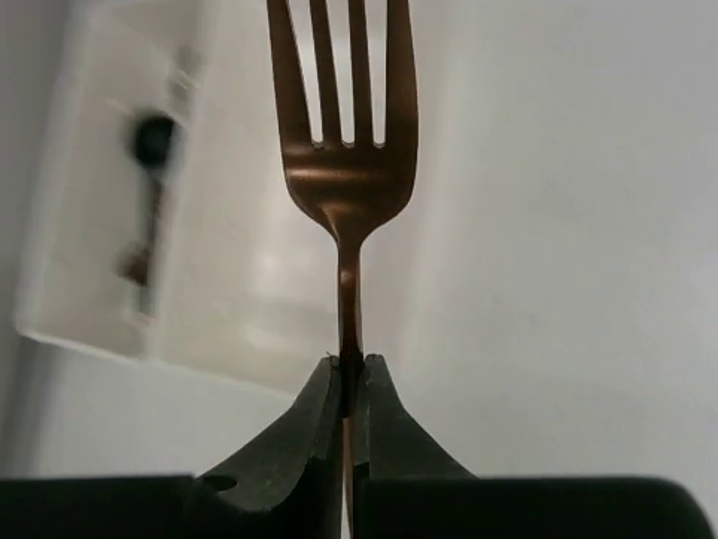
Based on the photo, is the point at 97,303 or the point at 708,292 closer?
the point at 708,292

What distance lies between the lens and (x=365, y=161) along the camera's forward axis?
129 mm

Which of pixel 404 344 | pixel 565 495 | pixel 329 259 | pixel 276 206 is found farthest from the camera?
pixel 276 206

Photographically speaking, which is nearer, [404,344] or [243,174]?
[404,344]

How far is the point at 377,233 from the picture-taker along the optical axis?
40.3 cm

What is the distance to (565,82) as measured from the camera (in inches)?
14.11

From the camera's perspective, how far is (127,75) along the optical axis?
503 mm

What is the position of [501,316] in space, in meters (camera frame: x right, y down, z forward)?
(0.087, 0.029, 0.359)

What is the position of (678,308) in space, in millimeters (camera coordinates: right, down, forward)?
(174, 21, 313)

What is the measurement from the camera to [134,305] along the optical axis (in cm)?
50.2

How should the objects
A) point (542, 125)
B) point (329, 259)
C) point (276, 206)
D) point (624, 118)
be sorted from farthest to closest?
point (276, 206) > point (329, 259) > point (542, 125) > point (624, 118)

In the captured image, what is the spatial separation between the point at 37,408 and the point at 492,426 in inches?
17.60

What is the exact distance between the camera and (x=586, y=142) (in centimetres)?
34.8

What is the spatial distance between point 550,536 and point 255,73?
1.442 feet

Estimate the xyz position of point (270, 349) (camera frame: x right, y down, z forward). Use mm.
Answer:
(-65, 59, 433)

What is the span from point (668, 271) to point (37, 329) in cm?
42.8

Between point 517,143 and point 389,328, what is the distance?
5.65 inches

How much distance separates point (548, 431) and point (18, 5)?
0.668 meters

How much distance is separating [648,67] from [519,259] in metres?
0.132

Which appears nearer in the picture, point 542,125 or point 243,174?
point 542,125

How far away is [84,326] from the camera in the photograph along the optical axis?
47.4 cm

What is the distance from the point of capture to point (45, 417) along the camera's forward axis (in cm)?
54.7

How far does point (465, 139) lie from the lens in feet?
1.261
